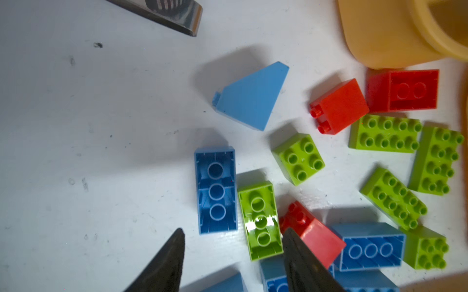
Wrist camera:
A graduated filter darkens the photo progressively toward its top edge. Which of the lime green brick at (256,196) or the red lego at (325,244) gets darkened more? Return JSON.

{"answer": "the lime green brick"}

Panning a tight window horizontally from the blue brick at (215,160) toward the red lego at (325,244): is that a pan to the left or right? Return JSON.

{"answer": "right"}

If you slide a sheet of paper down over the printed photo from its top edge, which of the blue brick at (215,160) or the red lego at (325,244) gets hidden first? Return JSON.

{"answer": "the blue brick"}

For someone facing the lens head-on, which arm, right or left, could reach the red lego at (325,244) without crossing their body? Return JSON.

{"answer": "left"}

